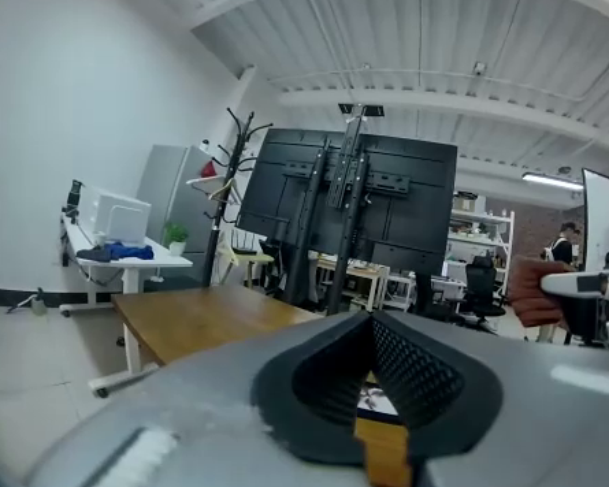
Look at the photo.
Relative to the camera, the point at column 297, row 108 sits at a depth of 282.5 centimetres.
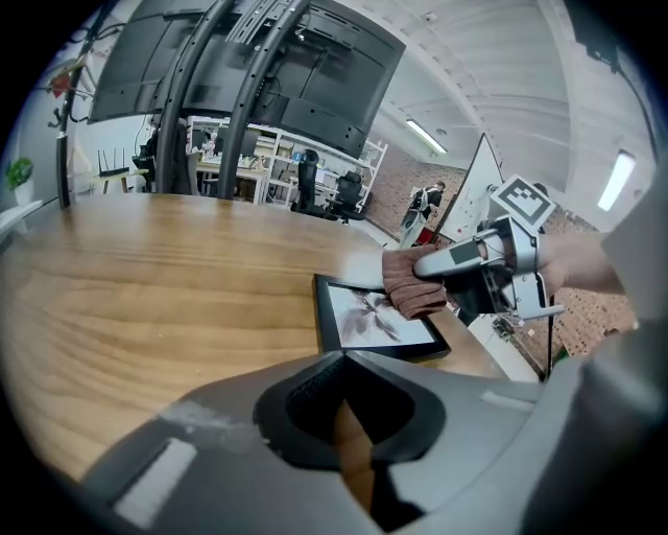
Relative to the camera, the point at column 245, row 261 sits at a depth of 18.2 centimetres.
